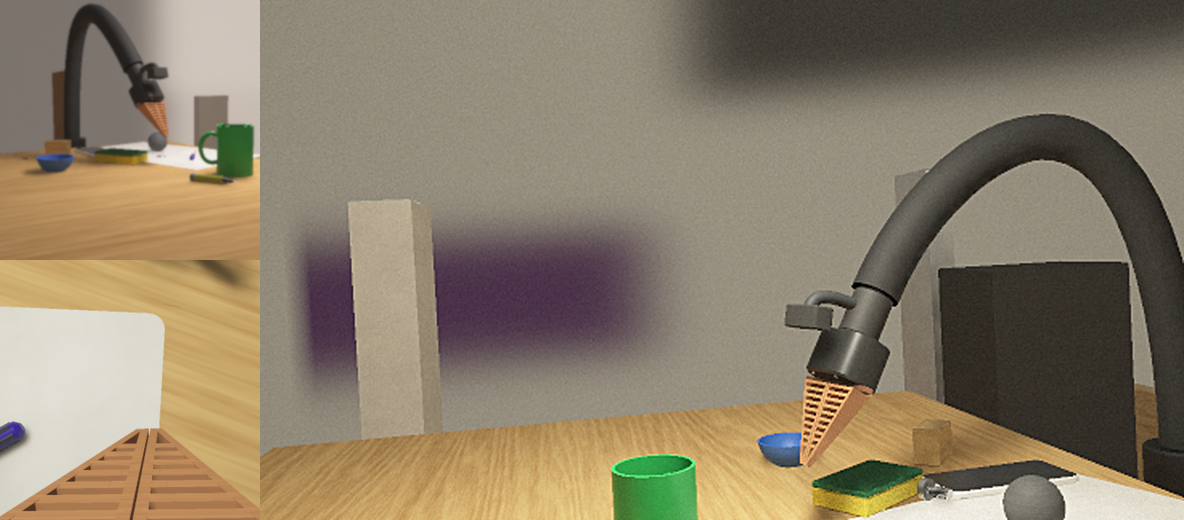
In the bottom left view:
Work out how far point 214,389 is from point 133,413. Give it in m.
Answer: About 0.053 m
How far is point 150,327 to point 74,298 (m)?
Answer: About 0.055 m
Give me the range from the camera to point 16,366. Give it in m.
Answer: About 0.214 m
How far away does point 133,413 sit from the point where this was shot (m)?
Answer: About 0.197 m
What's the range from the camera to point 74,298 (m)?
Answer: About 0.223 m
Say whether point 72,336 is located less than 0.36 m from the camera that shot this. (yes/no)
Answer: Yes
